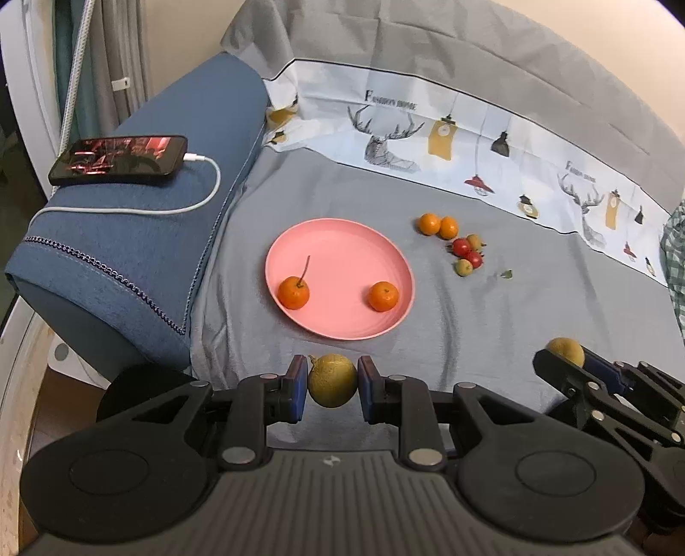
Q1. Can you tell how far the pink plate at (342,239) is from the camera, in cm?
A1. 47

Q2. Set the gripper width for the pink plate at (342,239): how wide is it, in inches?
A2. 8

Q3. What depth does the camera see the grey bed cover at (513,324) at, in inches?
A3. 17

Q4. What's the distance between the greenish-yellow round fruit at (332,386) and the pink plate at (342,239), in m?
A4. 0.36

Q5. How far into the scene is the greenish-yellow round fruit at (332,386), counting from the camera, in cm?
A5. 13

